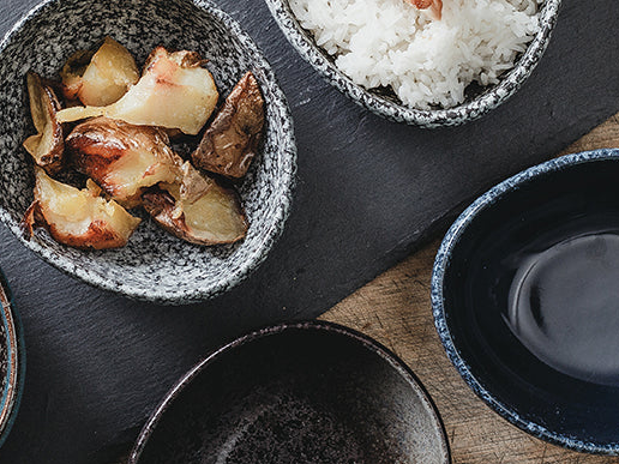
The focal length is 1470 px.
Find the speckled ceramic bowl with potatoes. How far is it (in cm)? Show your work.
Position in the image: (139, 36)
Edges: (36, 7), (242, 278)
Size in the image = √((242 - 36)² + (278 - 7)²) = 340 px
Actual size ≈ 11.6 cm
Depth = focal length · actual size / size in the image = 1470 · 11.6 / 340 = 50.2 cm
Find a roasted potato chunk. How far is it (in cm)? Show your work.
Position in the image: (162, 95)
Edges: (60, 120), (214, 83)
Size in the image = √((214 - 60)² + (120 - 83)²) = 158 px
Actual size ≈ 5.4 cm
Depth = focal length · actual size / size in the image = 1470 · 5.4 / 158 = 50.2 cm
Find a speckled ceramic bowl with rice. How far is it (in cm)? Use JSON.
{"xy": [365, 48], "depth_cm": 50.9}
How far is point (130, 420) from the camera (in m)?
0.535
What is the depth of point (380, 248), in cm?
53.9
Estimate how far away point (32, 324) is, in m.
0.533
